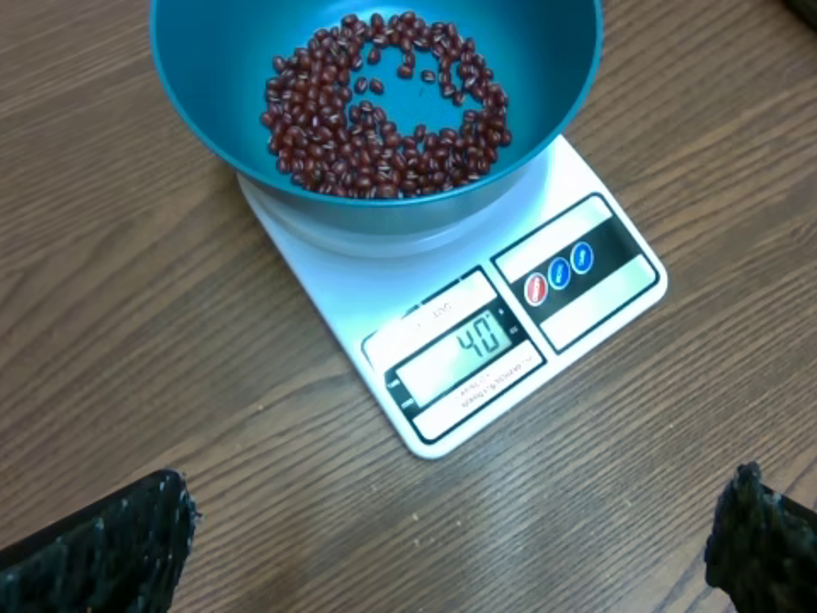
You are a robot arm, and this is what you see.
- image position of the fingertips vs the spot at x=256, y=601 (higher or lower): Higher.
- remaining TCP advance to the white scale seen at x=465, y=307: 16.0 centimeters.
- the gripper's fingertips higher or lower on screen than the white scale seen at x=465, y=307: Lower.
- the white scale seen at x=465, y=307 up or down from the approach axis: Down.
